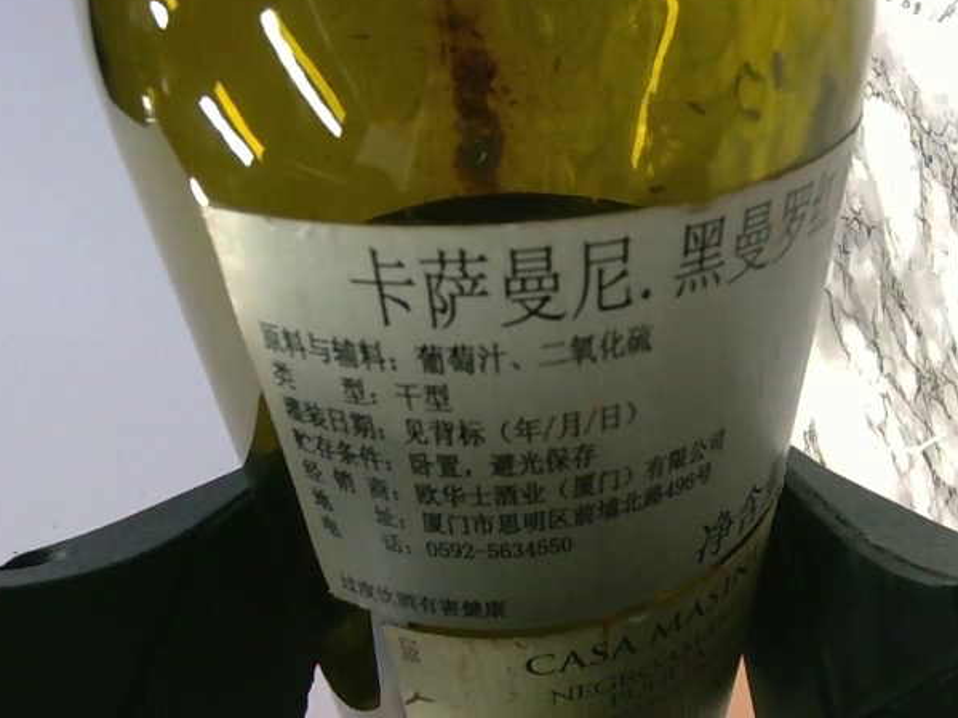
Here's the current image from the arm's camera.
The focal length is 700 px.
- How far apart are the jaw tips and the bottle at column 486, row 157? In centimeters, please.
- approx. 10.2 cm
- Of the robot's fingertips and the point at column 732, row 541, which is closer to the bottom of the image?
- the point at column 732, row 541
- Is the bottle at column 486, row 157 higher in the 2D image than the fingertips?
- yes
